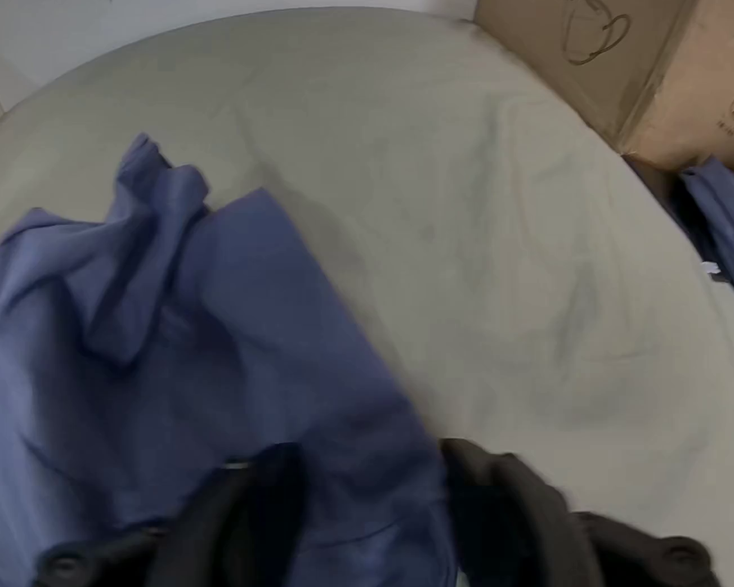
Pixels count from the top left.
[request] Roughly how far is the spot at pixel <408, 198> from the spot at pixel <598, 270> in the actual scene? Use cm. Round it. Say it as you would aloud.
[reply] twelve centimetres
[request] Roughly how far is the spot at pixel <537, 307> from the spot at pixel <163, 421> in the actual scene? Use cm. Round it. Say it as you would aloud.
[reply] eighteen centimetres
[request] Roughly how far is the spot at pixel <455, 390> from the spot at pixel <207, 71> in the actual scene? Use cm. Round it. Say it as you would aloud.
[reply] forty centimetres
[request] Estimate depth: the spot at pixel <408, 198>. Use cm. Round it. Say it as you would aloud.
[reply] seventeen centimetres
